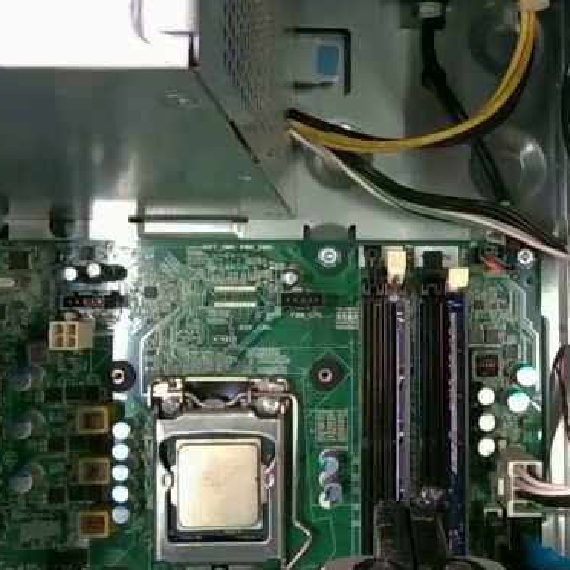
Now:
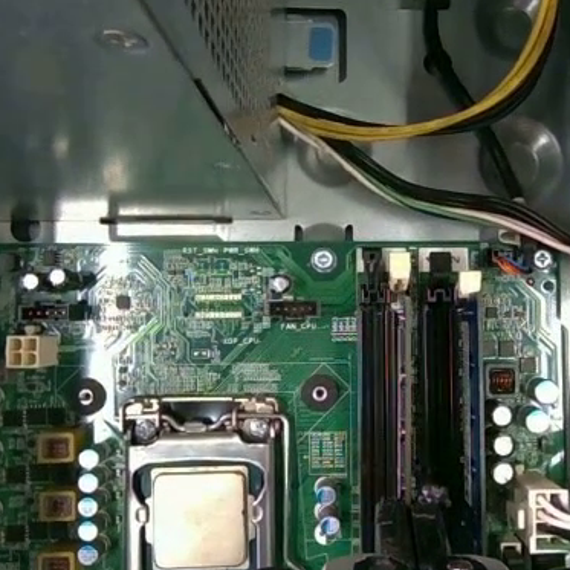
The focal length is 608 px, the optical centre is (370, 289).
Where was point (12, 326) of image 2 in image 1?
[53, 312]
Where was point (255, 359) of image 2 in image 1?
[268, 344]
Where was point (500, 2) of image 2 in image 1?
[491, 22]
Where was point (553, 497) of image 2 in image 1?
[530, 467]
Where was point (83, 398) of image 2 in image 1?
[115, 377]
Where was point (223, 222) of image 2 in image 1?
[239, 221]
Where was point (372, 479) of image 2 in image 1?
[370, 451]
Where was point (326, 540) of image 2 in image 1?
[329, 504]
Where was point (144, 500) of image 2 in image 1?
[169, 467]
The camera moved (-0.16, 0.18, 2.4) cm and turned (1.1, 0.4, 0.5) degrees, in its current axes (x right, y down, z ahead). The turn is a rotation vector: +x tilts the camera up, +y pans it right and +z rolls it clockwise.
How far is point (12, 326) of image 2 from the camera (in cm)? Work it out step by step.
In image 1: (53, 312)
Lens distortion: small
With the camera's turn undone = (53, 312) rotated by (-1.1, -0.4, -0.5) degrees = (48, 327)
Disparity in x = 48 - 12 = 36 px
Pixels from centre = 48 - 370 = -322 px
Depth = (focal length * move right - pixels from centre * move ahead) / disparity = (608 * (-0.16) - (-322) * 2.4) / 36 = (-97.28 - (-772.8)) / 36 = 675.52 / 36 = 18.8 cm
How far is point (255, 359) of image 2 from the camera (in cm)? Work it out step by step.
In image 1: (268, 344)
Lens distortion: small
With the camera's turn undone = (268, 344) rotated by (-1.1, -0.4, -0.5) degrees = (264, 357)
Disparity in x = 264 - 255 = 9 px, too small to triangulate
Depth by eye ≈ 19.8 cm
